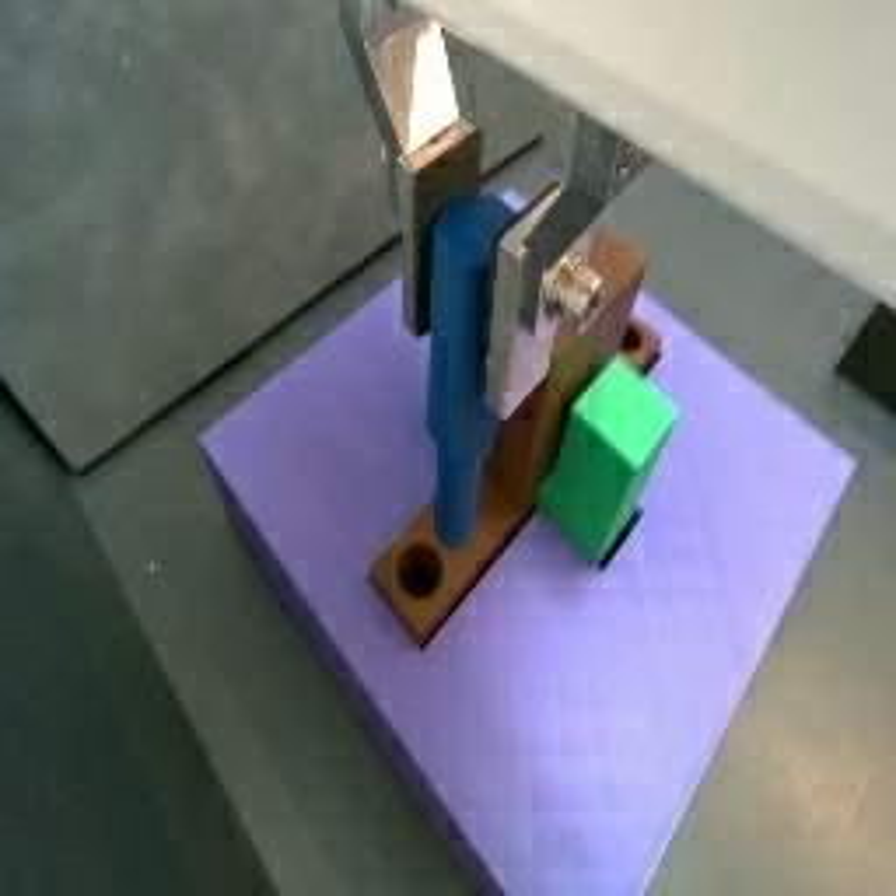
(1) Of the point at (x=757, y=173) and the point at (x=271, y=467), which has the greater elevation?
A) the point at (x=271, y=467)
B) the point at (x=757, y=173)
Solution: B) the point at (x=757, y=173)
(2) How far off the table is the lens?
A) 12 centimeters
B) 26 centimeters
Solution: B) 26 centimeters
